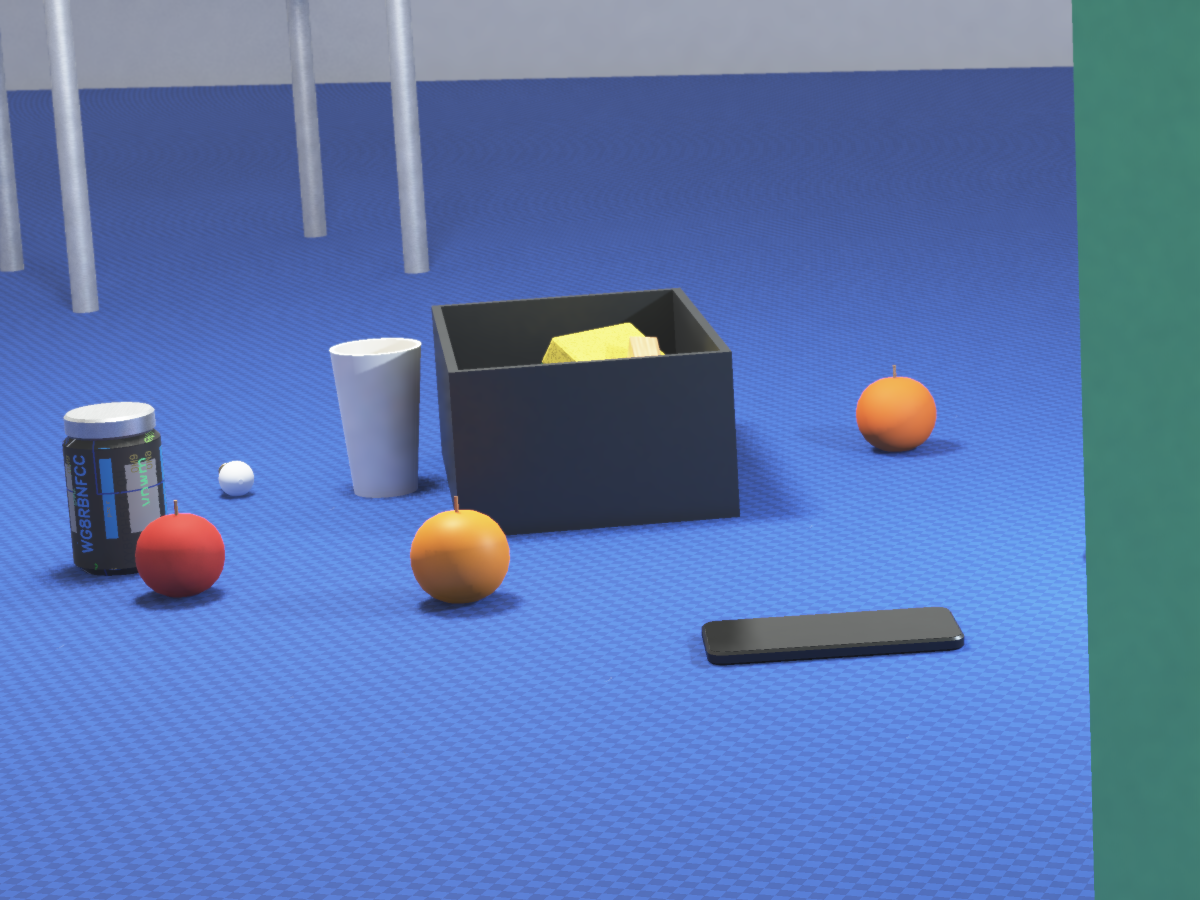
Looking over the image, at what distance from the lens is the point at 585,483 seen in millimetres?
2128

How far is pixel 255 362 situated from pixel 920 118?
2.01m

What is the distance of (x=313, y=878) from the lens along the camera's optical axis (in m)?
1.46

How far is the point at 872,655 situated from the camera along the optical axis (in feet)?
5.84

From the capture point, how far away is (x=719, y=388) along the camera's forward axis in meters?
2.12

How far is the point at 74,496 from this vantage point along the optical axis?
2.08 m

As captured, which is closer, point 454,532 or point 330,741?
point 330,741

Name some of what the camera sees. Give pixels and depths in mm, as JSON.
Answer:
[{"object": "jar", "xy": [112, 483], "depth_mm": 2062}, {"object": "cup", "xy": [380, 413], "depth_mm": 2253}]

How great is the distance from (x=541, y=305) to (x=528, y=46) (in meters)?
3.41

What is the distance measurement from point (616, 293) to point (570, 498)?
317mm

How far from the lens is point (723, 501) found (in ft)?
7.02

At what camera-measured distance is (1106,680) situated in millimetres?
1150

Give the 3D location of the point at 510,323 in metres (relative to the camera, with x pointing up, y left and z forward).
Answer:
(0.101, 0.071, 2.397)

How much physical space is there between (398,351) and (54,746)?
0.62 m

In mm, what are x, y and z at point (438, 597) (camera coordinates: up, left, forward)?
(-95, 104, 1942)

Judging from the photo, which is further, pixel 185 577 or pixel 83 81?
pixel 83 81

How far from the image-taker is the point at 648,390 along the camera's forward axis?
211.9cm

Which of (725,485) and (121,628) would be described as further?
(725,485)
